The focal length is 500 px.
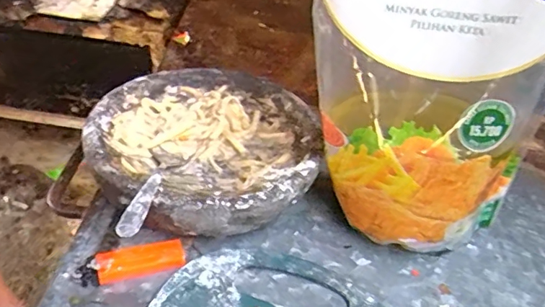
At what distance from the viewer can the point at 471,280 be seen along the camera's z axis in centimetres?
40.0

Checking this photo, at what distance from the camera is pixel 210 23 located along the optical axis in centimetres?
73.3

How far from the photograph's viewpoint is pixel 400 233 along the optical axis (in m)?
0.396

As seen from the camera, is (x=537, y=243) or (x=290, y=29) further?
(x=290, y=29)

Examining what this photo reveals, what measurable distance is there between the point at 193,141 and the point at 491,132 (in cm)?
25.0

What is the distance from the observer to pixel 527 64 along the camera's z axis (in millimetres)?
333

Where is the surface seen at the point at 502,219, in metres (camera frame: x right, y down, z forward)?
(0.213, 0.061, 0.464)

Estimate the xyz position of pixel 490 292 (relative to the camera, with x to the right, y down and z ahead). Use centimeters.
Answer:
(17.0, 10.8, 39.1)

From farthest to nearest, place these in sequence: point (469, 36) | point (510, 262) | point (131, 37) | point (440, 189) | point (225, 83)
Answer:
1. point (131, 37)
2. point (225, 83)
3. point (510, 262)
4. point (440, 189)
5. point (469, 36)

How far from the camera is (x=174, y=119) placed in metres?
0.472

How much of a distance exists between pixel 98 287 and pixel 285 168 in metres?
0.174

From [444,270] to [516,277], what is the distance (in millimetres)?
59

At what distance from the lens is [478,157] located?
0.361 meters

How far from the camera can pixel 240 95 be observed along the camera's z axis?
512 millimetres

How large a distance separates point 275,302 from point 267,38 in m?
0.445

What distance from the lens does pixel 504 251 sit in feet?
1.406

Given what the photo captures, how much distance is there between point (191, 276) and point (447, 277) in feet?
0.664

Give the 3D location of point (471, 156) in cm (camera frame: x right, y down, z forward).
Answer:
(14.4, 0.2, 36.1)

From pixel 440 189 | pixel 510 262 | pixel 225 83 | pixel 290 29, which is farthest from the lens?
pixel 290 29

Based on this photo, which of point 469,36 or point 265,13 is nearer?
point 469,36

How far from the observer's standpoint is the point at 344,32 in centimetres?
35.2

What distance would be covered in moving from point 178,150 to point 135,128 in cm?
4.4

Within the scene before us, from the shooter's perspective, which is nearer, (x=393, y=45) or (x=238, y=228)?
(x=393, y=45)
